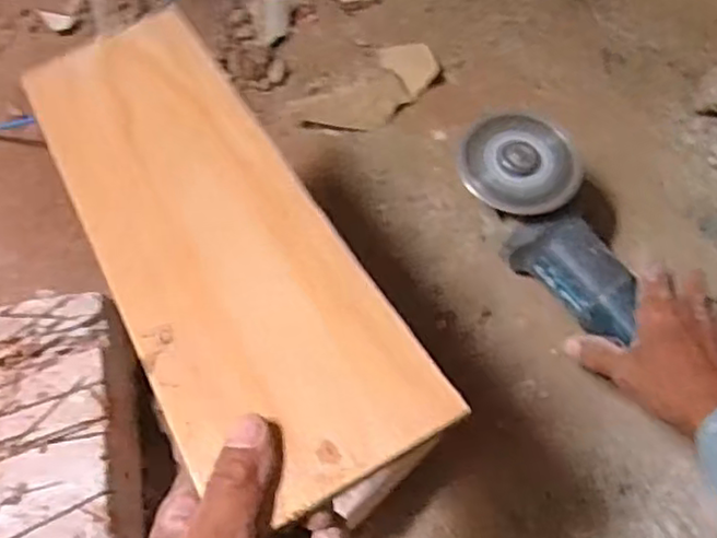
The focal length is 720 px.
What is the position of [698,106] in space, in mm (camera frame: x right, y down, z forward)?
(352, -168, 747)

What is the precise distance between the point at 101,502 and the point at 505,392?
330 mm

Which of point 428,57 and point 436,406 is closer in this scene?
point 436,406

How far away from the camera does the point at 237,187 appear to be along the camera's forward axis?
0.429 metres

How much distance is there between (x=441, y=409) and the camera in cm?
33.4

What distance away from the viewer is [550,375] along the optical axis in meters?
0.612

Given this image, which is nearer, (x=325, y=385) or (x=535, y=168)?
(x=325, y=385)

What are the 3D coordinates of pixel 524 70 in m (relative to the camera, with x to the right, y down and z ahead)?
(0.181, -0.217, 0.790)

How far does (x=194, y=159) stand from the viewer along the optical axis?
44.7cm

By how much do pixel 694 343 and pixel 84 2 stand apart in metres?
0.729

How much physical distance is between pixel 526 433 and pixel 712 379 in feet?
0.545

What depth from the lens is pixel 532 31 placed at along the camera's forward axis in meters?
0.824

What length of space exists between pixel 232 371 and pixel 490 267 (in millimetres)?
351

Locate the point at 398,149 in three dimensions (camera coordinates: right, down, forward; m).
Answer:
(0.041, -0.123, 0.740)

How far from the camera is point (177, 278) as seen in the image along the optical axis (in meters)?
0.402

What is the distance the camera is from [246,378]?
36.0 centimetres

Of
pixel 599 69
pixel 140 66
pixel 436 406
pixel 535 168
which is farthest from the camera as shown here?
pixel 599 69

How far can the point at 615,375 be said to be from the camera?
53.2cm

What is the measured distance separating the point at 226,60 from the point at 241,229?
467 mm

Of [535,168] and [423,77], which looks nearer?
[535,168]

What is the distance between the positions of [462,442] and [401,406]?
28.3 centimetres

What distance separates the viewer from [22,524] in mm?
524

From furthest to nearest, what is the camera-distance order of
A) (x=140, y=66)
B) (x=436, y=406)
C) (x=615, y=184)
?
1. (x=615, y=184)
2. (x=140, y=66)
3. (x=436, y=406)
